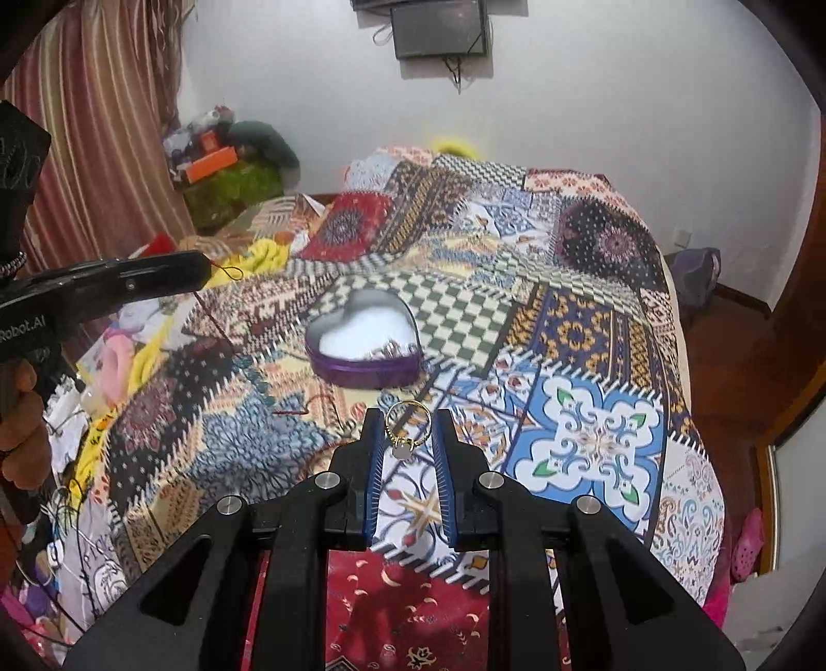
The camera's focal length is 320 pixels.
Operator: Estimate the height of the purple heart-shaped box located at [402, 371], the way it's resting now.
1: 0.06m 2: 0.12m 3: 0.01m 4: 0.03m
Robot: 4
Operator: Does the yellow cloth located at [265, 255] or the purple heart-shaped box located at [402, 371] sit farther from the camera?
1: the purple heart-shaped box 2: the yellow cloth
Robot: 2
